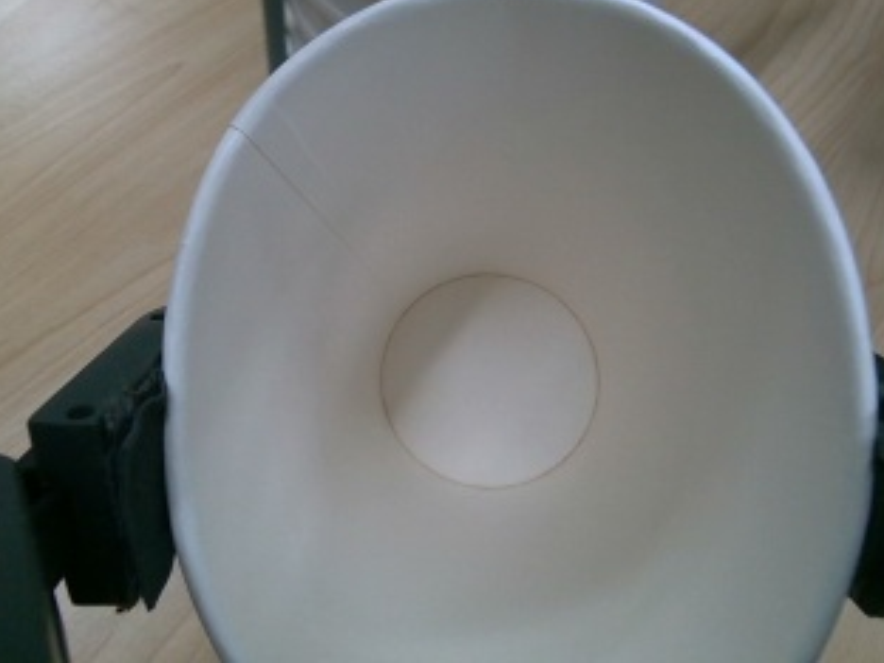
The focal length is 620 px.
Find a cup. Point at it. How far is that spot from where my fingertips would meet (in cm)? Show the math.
Where the fingertips would meet: pixel (457, 364), depth: about 11.4 cm
Cup: pixel (485, 381), depth: about 14.4 cm
Ahead = object depth - fingertip depth = 14.4 - 11.4 = 3.0 cm
Right of the fingertips: about 0.9 cm
Down from the fingertips: about 0.6 cm
Distance = sqrt(ahead^2 + right^2 + down^2) = sqrt(3.0^2 + 0.9^2 + 0.6^2) = 3.2 cm
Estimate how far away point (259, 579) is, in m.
0.079
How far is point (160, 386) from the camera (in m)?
0.074
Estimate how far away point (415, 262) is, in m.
0.130
